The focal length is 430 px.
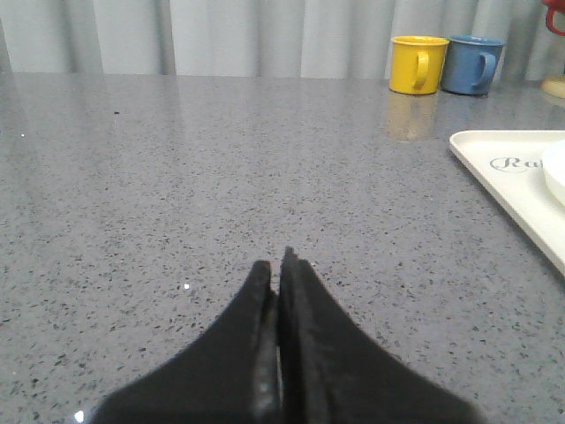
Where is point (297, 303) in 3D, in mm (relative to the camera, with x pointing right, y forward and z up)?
(3, 94, -24)

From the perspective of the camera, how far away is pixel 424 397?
60 millimetres

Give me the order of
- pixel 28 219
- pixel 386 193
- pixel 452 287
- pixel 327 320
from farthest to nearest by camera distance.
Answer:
pixel 386 193, pixel 28 219, pixel 452 287, pixel 327 320

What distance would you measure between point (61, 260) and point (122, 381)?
0.337 ft

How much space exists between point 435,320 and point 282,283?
122mm

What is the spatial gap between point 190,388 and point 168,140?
1.272 ft

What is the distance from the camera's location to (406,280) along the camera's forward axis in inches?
9.29

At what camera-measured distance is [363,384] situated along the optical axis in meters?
0.064

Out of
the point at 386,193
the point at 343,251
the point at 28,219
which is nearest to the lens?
the point at 343,251

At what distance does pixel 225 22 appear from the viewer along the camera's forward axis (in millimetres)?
656

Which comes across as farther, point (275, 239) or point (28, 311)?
point (275, 239)

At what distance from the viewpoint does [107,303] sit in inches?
8.57

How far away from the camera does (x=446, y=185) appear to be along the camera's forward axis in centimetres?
34.2

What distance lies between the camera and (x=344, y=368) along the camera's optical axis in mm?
68

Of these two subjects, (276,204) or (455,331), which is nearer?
(455,331)

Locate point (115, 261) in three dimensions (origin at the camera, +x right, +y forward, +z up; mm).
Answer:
(-96, 249, -39)

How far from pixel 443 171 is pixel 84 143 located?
13.04 inches

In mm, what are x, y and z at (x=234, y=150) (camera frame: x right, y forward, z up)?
(-46, 405, 39)

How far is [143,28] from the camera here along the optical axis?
0.668 m

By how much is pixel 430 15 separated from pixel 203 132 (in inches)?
16.25

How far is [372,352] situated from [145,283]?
0.183m

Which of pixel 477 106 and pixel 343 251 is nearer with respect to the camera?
pixel 343 251

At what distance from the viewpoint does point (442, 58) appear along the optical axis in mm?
585
